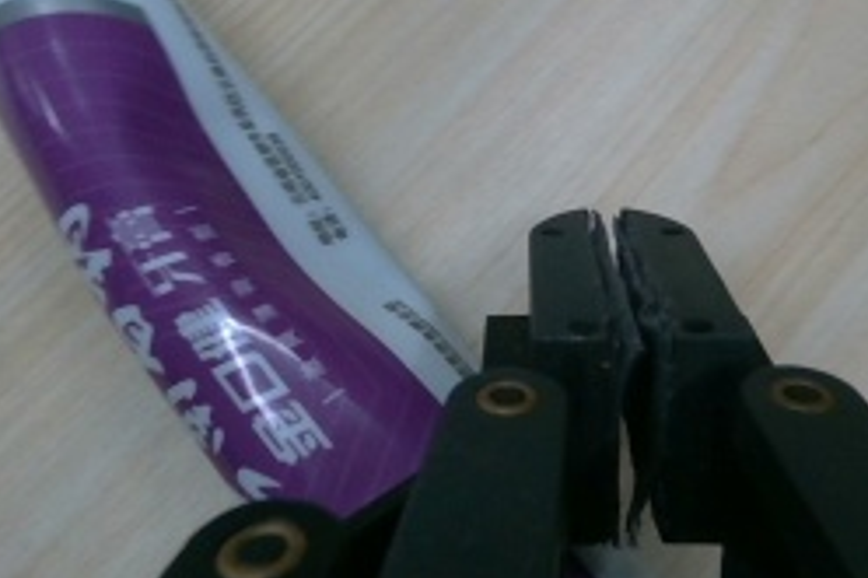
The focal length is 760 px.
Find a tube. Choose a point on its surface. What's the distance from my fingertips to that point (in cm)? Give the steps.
Where the fingertips would meet: pixel (611, 271), depth ≈ 11.4 cm
Tube: pixel (155, 204), depth ≈ 10.2 cm
Forward = object depth - fingertip depth = 10.2 - 11.4 = -1.2 cm
Right of the fingertips ≈ -6.2 cm
Down from the fingertips ≈ -1.0 cm
Total distance = √(forward² + right² + down²) = √((-1.2)² + (-6.2)² + (-1.0)²) = 6.4 cm
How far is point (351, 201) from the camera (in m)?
0.124
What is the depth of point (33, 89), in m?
0.104
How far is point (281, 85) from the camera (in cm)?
13.2
